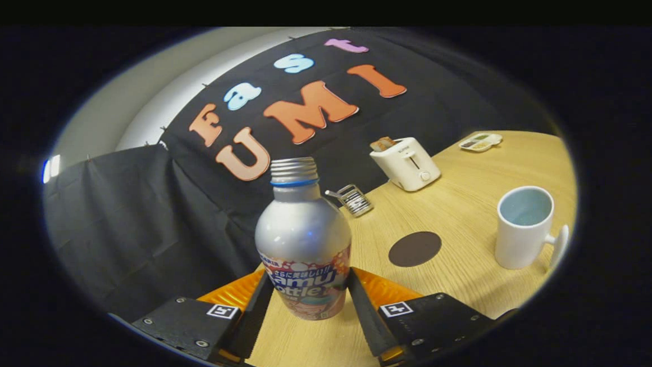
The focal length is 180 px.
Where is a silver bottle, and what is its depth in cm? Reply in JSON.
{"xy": [302, 238], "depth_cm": 10.3}
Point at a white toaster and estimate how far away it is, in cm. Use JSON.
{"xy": [406, 163], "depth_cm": 42.0}
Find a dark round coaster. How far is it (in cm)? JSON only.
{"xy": [414, 248], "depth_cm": 29.1}
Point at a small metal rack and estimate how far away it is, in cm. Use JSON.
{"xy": [354, 200], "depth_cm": 61.2}
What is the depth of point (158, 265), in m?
0.722
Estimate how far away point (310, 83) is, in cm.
69.4
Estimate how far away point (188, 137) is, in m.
1.042
